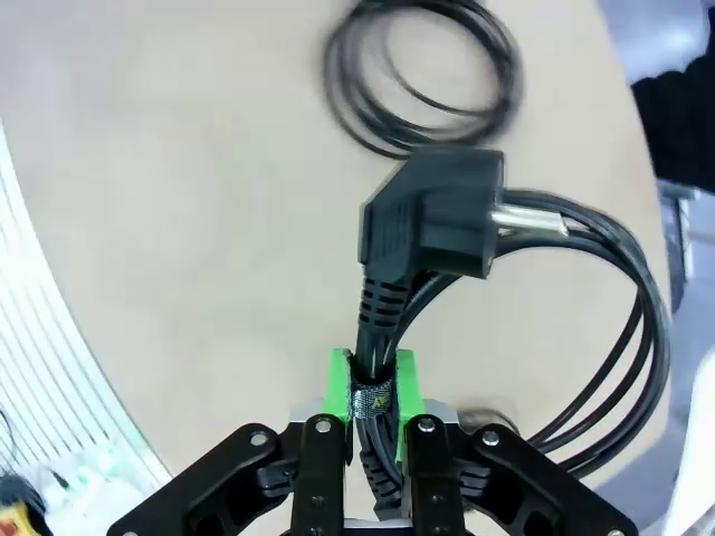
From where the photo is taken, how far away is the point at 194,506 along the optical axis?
75mm

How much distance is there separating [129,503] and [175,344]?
354 millimetres

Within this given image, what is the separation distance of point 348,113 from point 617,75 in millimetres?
294

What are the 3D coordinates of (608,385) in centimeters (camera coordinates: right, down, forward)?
(29.6, 12.8, 40.4)

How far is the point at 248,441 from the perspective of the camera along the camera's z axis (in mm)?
96

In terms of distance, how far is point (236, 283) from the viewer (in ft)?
1.025

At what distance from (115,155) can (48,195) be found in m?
0.076

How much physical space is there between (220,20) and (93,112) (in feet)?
0.422

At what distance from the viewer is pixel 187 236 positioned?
0.977 ft

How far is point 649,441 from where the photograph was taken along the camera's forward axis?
17.92 inches

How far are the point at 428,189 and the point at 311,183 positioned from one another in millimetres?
219

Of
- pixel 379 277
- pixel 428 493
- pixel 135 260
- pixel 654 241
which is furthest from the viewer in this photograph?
pixel 654 241

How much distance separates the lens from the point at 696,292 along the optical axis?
4.917 ft

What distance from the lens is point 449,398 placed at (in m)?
0.368

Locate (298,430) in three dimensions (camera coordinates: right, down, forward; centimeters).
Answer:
(-1.7, 4.2, 10.5)

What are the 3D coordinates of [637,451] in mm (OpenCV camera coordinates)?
(411, 257, 456)

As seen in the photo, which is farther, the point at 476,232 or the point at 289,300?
the point at 289,300

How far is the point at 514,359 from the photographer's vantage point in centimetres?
37.1

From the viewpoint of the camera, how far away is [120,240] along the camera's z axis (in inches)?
11.37

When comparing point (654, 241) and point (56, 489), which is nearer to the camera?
point (654, 241)

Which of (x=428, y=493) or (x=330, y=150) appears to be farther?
(x=330, y=150)

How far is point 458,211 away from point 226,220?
0.242 metres

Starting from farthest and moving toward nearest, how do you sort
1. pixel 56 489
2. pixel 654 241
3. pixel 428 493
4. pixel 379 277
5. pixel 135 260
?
1. pixel 56 489
2. pixel 654 241
3. pixel 135 260
4. pixel 379 277
5. pixel 428 493
